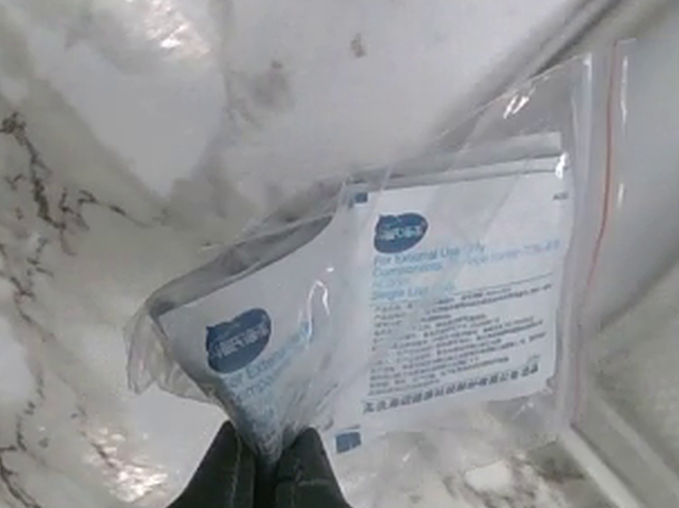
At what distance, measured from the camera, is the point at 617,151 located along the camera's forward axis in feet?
0.779

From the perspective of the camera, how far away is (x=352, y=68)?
9.34 inches

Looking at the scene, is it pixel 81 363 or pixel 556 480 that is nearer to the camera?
pixel 81 363

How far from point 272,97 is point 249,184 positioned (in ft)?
0.076

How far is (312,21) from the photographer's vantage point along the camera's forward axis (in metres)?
0.232

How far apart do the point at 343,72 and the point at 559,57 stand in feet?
0.197

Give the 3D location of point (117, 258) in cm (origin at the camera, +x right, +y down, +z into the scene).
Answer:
(-5.8, 0.1, 22.9)

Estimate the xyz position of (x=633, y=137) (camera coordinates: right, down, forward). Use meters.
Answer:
(0.078, -0.031, 0.238)

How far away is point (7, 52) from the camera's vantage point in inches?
8.39

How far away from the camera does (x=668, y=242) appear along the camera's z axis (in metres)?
0.230

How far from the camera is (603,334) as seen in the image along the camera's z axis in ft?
0.749

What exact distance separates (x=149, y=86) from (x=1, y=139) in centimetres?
3.9

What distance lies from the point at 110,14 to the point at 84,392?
0.098 meters

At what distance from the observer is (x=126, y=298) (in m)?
0.232

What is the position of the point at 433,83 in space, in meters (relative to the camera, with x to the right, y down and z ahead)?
(0.025, -0.046, 0.244)

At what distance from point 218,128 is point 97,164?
0.032 metres

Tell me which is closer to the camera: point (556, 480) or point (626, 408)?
point (626, 408)

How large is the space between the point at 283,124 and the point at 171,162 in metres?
0.031

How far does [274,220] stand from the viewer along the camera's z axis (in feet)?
0.783

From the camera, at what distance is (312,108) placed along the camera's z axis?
23.6 cm
